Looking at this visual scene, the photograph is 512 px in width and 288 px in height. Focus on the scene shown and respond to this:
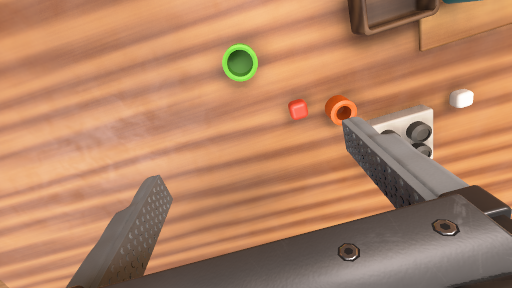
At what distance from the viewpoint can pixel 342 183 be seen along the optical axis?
45.2cm

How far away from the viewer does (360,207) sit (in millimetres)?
477

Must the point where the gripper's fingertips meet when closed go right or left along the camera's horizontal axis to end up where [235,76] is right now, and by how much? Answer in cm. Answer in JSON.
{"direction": "left", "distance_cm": 2.5}

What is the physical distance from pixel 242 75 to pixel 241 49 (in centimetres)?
3.5

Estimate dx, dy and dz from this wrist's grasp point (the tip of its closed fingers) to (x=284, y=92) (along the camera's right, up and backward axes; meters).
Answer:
(0.044, 0.087, -0.224)

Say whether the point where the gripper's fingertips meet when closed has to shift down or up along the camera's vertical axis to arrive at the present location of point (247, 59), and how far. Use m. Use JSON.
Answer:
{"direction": "up", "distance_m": 0.128}

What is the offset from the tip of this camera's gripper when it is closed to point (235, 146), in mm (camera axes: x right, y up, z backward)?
(-31, 7, -258)

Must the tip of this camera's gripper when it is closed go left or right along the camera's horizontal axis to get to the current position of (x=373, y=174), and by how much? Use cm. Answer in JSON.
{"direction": "right", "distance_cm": 5.5}

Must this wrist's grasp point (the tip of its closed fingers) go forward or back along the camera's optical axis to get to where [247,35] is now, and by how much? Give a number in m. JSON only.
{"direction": "forward", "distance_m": 0.189}

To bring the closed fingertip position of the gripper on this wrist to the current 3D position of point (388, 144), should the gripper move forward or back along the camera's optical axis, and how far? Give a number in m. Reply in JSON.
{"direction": "back", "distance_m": 0.045}

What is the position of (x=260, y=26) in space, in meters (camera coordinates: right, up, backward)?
(0.006, 0.157, -0.337)

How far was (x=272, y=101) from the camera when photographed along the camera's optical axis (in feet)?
1.25

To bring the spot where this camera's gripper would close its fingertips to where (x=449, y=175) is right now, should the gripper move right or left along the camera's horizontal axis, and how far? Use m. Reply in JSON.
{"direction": "right", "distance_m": 0.065}

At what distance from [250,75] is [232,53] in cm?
4.6

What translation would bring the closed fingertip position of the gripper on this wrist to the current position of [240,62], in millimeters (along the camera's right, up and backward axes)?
(-20, 125, -202)

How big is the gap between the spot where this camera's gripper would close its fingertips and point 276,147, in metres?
0.27

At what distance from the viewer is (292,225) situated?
48.8cm

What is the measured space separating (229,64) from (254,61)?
0.149ft

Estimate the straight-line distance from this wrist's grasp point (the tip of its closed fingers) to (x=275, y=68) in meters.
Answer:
0.24

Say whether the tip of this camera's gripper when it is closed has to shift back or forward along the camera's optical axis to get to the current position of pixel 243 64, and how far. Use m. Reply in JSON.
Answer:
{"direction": "forward", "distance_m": 0.203}
